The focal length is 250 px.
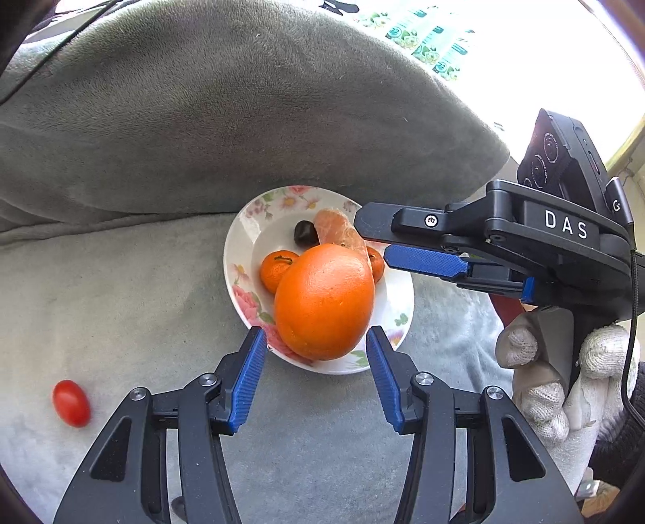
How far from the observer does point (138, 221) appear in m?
0.177

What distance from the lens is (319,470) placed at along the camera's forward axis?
143 mm

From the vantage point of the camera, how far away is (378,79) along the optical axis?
142 millimetres

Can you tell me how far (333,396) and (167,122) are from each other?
0.740 ft

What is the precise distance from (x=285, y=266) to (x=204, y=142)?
0.106 meters

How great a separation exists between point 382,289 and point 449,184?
0.215 metres

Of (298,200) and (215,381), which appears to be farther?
(298,200)

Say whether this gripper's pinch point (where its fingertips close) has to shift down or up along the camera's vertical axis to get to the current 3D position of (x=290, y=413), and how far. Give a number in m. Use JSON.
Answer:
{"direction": "down", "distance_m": 0.074}

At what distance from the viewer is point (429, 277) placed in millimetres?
304

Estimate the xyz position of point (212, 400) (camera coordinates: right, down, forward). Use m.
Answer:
(-0.034, 0.043, 0.067)

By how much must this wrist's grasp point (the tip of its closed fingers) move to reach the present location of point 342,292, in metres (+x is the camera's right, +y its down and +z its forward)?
(0.014, -0.021, 0.007)

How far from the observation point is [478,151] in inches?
10.20

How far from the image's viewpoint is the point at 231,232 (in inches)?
7.08

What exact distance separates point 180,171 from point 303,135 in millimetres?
98

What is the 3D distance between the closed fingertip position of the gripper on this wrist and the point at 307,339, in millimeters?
9

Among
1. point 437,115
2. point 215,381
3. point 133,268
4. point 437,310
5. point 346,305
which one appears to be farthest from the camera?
point 437,310

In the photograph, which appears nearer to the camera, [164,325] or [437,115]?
[164,325]

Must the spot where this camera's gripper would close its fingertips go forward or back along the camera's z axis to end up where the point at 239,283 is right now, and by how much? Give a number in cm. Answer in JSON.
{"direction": "forward", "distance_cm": 3.9}

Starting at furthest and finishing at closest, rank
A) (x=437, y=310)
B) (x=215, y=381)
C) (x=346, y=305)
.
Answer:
1. (x=437, y=310)
2. (x=346, y=305)
3. (x=215, y=381)

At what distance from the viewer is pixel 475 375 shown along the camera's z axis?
24.8 cm

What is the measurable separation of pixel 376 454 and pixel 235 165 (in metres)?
0.264

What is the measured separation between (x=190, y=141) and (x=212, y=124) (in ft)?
0.063

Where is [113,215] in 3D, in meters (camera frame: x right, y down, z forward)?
(-0.178, -0.046, 0.158)

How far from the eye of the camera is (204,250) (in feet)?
0.638

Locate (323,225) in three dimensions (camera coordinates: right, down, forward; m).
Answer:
(0.005, -0.037, 0.218)

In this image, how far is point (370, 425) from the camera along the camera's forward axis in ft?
0.582

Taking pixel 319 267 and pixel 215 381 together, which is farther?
pixel 319 267
